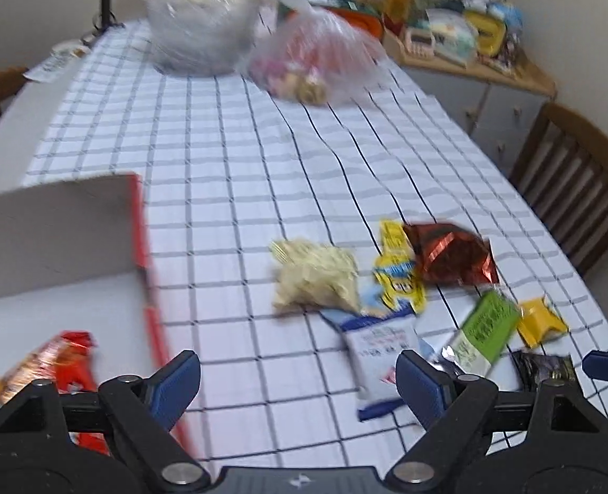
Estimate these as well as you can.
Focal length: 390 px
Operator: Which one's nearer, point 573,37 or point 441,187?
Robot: point 441,187
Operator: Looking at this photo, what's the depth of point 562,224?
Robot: about 990 mm
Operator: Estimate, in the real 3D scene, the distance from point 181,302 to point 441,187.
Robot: about 360 mm
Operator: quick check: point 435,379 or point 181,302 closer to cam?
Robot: point 435,379
